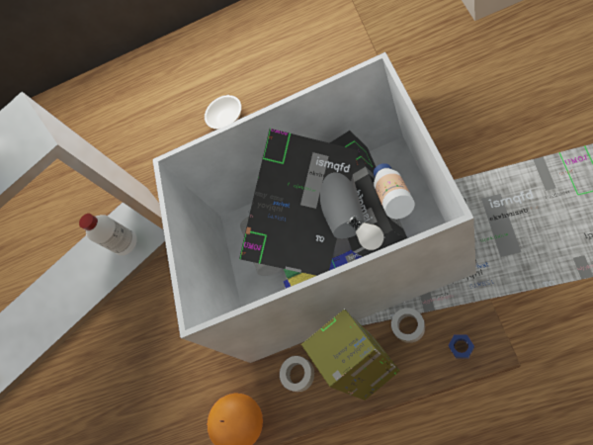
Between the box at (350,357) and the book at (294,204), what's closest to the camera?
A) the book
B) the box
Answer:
B
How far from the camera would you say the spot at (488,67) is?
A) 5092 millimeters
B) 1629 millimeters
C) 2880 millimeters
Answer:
B
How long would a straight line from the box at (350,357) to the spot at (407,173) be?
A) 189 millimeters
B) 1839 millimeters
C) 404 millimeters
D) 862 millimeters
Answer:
C
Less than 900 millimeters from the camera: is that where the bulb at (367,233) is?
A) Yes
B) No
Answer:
A
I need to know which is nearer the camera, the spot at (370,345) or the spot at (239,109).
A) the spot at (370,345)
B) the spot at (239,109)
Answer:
A
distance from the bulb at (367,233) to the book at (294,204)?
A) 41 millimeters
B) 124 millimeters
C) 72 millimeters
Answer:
B
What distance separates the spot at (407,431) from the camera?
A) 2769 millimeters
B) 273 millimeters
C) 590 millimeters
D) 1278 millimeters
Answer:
D
